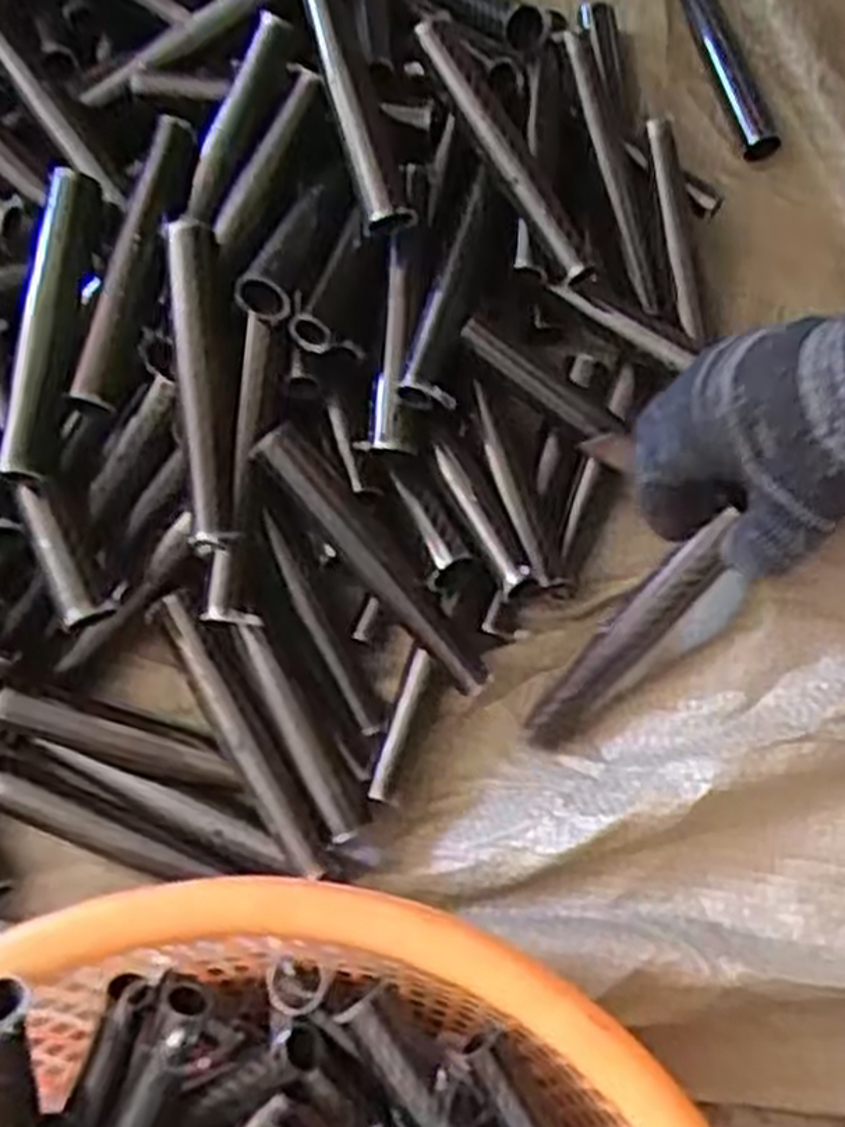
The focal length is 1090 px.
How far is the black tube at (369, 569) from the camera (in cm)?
50.4
